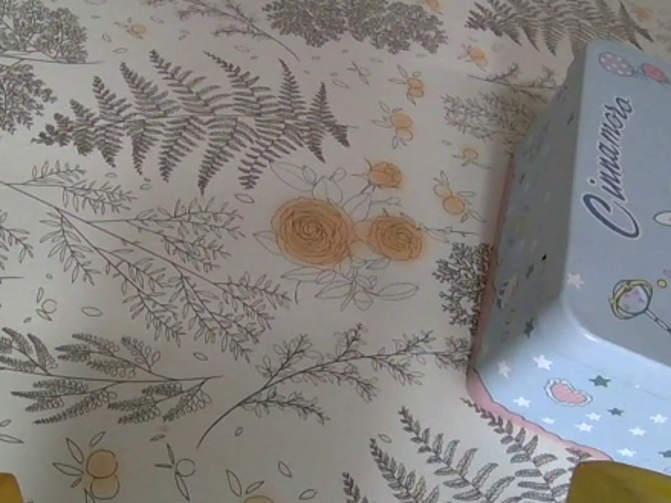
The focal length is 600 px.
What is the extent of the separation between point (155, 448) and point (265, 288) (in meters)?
0.083

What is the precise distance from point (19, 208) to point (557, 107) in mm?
253

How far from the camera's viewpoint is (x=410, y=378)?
0.831ft

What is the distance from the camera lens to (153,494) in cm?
19.9

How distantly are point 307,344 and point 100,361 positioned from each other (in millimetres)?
84

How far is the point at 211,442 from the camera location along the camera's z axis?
0.215m

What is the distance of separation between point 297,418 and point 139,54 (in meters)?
0.216

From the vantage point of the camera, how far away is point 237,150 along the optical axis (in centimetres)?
30.0

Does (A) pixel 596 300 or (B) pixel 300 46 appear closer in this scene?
(A) pixel 596 300

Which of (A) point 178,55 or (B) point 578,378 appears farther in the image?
(A) point 178,55

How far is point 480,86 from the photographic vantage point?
0.383 m

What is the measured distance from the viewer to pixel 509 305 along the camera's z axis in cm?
24.6

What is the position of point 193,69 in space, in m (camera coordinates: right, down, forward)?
(-0.078, -0.099, 0.324)

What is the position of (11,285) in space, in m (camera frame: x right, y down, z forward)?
(-0.130, 0.013, 0.228)

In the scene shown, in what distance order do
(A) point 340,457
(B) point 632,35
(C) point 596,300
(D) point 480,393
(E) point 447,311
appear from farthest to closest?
(B) point 632,35, (E) point 447,311, (D) point 480,393, (A) point 340,457, (C) point 596,300

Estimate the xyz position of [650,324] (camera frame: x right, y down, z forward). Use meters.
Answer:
(0.103, 0.024, 0.203)

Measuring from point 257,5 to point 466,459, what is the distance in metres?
0.288

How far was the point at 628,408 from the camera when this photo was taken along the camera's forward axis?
0.220 meters

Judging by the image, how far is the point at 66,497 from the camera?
191 millimetres

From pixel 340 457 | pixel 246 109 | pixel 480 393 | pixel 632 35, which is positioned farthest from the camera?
pixel 632 35

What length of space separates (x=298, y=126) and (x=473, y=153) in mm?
100

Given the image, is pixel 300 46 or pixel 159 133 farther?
pixel 300 46

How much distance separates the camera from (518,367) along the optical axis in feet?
0.739
